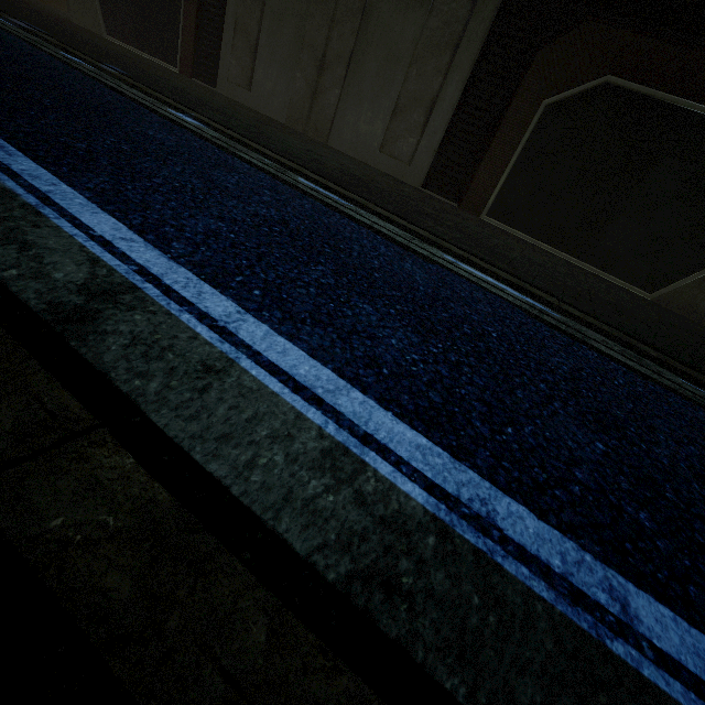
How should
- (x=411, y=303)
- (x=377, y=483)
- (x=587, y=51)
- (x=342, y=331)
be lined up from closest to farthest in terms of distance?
(x=377, y=483) → (x=342, y=331) → (x=411, y=303) → (x=587, y=51)

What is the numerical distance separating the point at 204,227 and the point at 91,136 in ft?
6.12

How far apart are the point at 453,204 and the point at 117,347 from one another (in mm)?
9315

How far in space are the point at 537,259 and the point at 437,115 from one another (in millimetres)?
4728

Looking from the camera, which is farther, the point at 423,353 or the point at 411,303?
the point at 411,303

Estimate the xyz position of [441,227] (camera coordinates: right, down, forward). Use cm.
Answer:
(141, -199, 560)

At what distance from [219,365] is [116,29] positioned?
18229 millimetres

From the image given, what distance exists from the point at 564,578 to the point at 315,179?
17.9ft

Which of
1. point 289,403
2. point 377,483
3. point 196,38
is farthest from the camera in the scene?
point 196,38

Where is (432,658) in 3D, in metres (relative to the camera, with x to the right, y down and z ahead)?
(0.20, 0.75, 0.87)

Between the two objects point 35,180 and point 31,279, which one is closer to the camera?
point 31,279

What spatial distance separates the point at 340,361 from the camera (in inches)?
66.9

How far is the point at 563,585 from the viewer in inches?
44.6

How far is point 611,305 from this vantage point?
539 cm

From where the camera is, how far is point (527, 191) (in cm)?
822

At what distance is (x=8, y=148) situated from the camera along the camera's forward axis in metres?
2.32

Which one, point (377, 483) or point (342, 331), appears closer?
point (377, 483)

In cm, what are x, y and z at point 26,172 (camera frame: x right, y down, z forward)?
(-197, -109, 213)

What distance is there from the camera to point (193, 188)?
9.78 feet

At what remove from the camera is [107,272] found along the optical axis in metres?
1.61

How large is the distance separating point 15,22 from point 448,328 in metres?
11.7

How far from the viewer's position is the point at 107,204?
2170 millimetres

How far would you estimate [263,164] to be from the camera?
486 centimetres
